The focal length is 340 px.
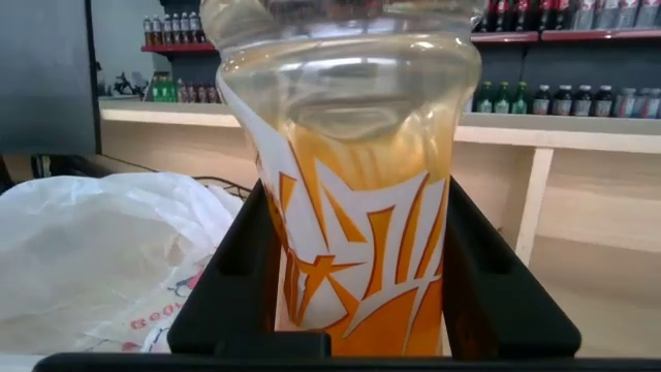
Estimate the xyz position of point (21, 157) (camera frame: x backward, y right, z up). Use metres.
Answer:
(-0.692, -0.637, 0.062)

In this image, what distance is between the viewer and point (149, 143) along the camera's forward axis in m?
0.715

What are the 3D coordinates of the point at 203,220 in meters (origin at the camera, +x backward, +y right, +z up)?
(-0.428, -0.159, -0.043)

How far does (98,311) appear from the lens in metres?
0.360

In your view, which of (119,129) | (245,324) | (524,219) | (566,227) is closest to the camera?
(245,324)

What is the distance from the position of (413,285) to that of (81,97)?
0.704 metres

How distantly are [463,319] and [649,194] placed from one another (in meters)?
0.524

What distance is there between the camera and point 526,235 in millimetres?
420

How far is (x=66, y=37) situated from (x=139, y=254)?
1.396 feet

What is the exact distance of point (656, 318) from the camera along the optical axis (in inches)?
13.88

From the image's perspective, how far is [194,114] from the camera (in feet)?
1.702

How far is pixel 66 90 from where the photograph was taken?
589 mm

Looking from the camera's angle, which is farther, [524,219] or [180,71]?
[180,71]

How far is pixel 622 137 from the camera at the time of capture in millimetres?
349

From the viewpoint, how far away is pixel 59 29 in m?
0.569

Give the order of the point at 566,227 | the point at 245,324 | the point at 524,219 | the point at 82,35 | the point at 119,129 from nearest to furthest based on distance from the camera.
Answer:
the point at 245,324 → the point at 524,219 → the point at 566,227 → the point at 82,35 → the point at 119,129

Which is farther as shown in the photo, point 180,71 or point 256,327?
point 180,71

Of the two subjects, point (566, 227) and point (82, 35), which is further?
point (82, 35)

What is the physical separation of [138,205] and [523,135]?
0.462 metres

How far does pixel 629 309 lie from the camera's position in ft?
1.196

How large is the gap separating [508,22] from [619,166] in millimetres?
1365

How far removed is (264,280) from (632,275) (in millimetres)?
530

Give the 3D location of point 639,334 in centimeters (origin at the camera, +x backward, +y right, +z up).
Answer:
(-33.3, 31.0, -14.6)
